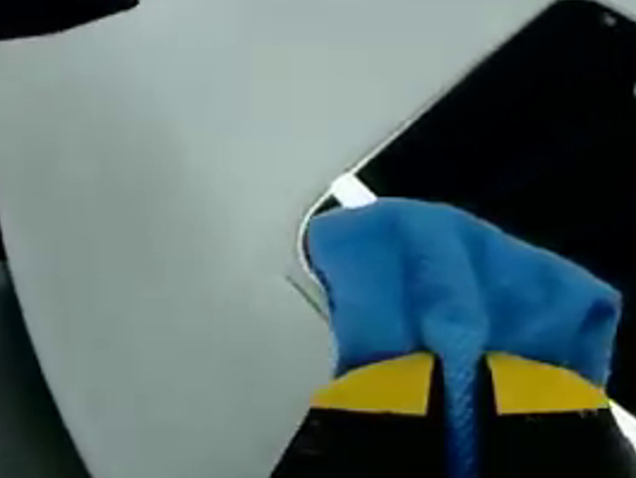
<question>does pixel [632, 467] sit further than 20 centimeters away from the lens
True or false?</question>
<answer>False.</answer>
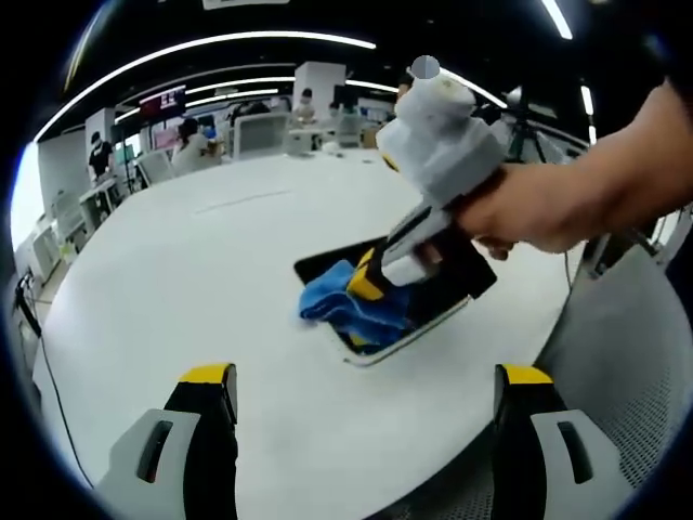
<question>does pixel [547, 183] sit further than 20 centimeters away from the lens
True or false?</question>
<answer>False.</answer>
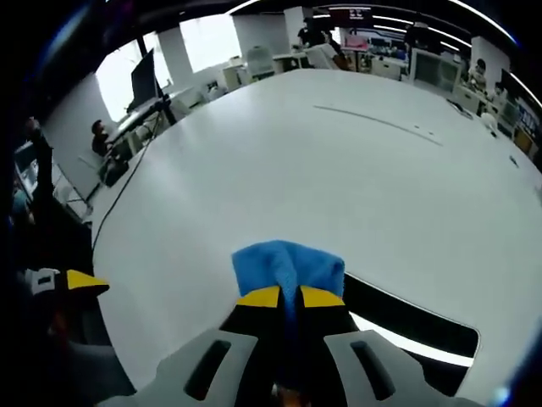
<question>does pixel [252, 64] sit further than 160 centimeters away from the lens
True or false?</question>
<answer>True.</answer>
